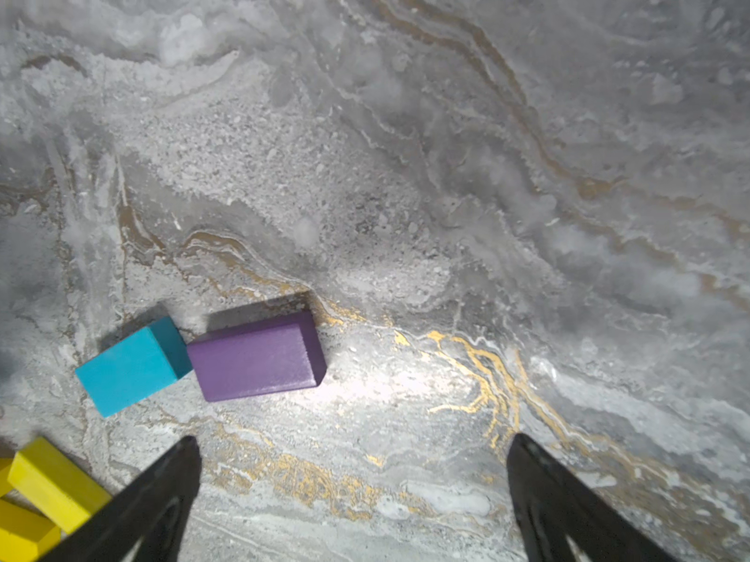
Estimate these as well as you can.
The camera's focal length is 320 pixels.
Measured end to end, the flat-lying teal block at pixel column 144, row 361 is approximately 6 cm.
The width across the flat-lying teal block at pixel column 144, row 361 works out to 3 cm.
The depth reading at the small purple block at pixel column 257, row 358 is 14 cm.
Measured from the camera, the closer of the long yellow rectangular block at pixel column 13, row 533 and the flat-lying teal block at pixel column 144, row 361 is the flat-lying teal block.
